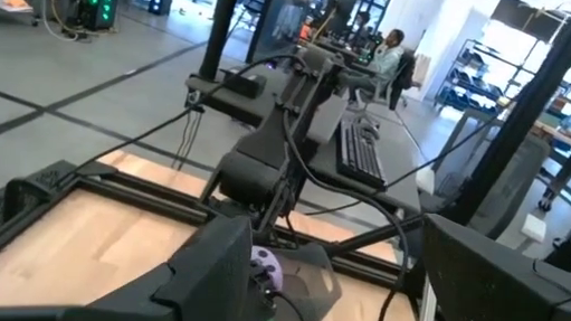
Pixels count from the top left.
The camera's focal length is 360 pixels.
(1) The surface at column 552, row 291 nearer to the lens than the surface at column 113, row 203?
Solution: yes
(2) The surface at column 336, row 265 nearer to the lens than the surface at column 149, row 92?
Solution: yes
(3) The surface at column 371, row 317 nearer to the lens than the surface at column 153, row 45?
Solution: yes
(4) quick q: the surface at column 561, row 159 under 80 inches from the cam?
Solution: no
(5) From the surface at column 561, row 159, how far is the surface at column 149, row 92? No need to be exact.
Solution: 164 inches
